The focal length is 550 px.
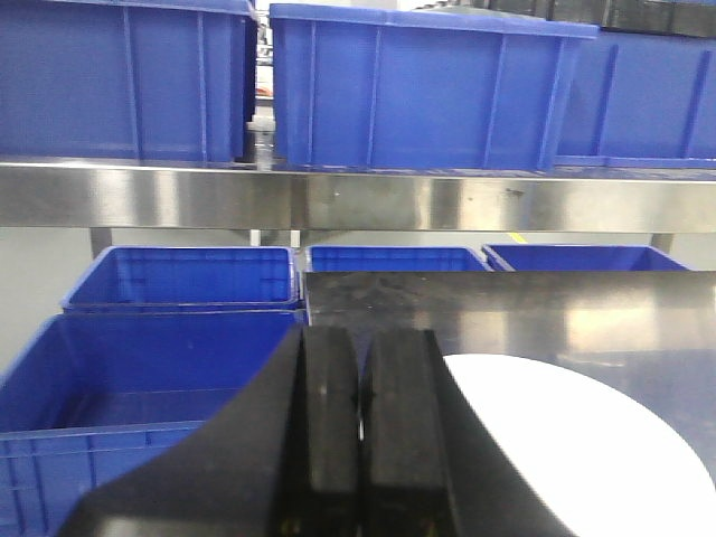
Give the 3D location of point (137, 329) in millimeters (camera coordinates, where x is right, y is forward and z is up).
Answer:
(-393, 1029, -165)

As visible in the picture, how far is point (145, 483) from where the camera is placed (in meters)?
0.062

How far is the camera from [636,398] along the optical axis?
38.5cm

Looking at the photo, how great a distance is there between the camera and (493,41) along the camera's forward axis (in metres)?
0.594

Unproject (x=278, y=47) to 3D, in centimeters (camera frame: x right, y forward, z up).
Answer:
(-7.5, 57.8, 20.0)

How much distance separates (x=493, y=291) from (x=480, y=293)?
17 mm

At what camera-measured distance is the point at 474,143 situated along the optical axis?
635 mm

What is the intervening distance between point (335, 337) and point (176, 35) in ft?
1.643

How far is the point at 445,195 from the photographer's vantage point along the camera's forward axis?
567 millimetres

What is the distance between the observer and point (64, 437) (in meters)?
0.701

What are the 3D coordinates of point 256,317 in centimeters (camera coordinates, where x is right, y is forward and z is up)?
(-17.6, 105.1, -14.6)

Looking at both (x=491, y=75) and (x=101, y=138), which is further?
(x=491, y=75)

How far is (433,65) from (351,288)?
254 mm

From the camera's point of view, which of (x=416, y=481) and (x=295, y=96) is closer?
(x=416, y=481)

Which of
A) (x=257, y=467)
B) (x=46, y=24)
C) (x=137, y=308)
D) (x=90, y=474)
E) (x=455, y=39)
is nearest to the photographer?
(x=257, y=467)

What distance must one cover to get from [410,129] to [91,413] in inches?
31.19

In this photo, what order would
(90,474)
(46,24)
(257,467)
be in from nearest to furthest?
(257,467), (46,24), (90,474)

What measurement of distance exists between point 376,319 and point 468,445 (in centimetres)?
40.2

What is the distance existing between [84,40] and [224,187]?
18.7 cm

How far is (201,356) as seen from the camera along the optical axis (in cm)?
106.2

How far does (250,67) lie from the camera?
610mm

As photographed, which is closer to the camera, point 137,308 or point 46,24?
point 46,24

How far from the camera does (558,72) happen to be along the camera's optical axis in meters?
0.621
